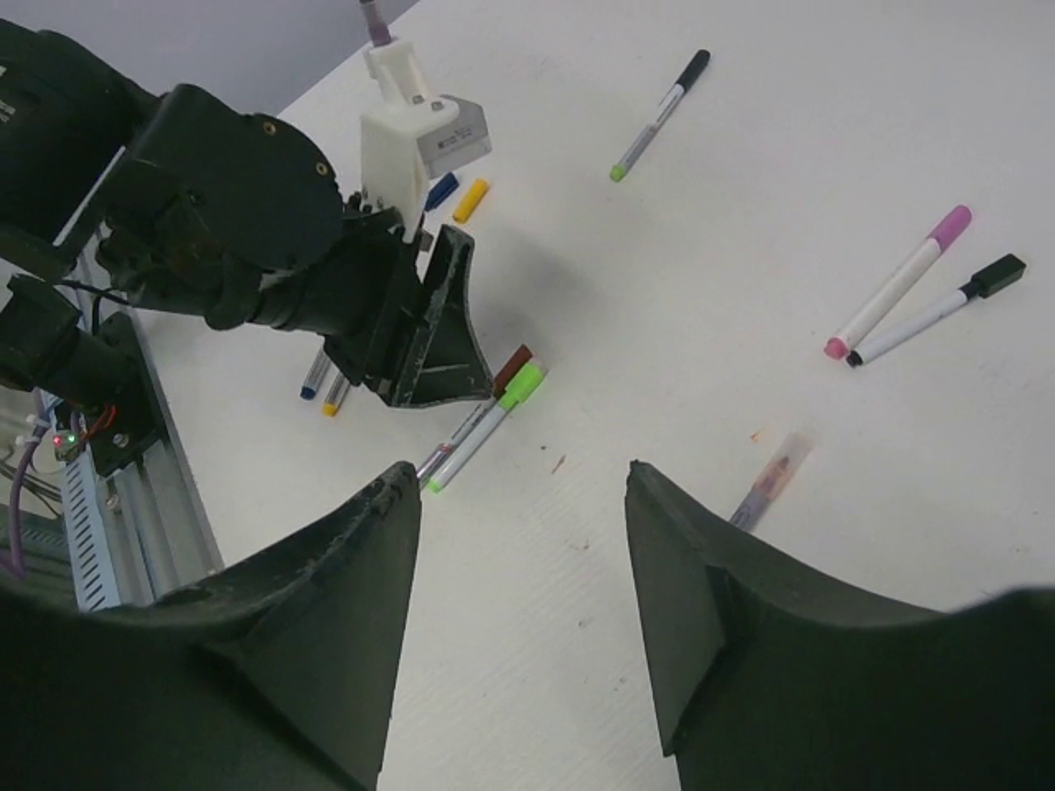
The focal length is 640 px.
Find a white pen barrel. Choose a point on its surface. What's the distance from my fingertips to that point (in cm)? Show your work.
Where the fingertips would meet: at (523, 476), depth: about 14.9 cm
White pen barrel: at (947, 305), depth: about 35.5 cm
Ahead = object depth - fingertip depth = 35.5 - 14.9 = 20.6 cm
Right of the fingertips: about 23.5 cm
Down from the fingertips: about -7.0 cm
Total distance = sqrt(ahead^2 + right^2 + down^2) = sqrt(20.6^2 + 23.5^2 + (-7.0)^2) = 32.0 cm
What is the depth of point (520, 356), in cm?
44.3
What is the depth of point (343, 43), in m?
0.814
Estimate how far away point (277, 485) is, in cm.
48.1
